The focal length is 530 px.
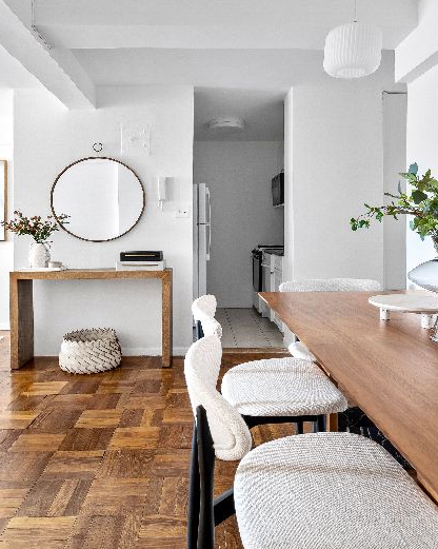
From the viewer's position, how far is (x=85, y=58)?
393 centimetres

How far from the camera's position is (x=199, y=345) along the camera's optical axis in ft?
4.06

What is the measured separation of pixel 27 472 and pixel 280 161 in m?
5.93

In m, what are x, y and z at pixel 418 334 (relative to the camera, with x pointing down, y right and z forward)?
(0.20, 0.66, 1.77)

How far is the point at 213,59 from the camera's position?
4019 mm

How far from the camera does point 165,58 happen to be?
3985 millimetres

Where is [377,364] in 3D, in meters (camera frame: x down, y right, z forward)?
(0.23, 0.41, 1.37)

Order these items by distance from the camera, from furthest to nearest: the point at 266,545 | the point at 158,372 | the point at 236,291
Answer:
the point at 236,291 > the point at 158,372 > the point at 266,545

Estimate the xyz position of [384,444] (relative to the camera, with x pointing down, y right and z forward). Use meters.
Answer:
(0.73, 0.71, 2.31)

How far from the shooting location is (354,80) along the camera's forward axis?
4560 mm

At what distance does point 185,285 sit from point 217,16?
2.45 m

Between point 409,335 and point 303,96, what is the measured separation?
341 cm

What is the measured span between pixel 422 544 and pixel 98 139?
4314mm

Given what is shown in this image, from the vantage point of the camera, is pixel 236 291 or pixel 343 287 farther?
pixel 236 291

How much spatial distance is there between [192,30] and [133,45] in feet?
1.29

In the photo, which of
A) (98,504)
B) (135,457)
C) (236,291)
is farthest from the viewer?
(236,291)

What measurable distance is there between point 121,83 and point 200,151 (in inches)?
120

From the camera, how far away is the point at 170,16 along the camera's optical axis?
289 cm

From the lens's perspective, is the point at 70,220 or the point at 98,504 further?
the point at 70,220

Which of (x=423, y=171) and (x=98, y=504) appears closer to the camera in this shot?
(x=98, y=504)

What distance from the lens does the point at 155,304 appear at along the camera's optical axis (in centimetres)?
475

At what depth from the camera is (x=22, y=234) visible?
438 centimetres

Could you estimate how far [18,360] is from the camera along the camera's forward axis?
4271 mm
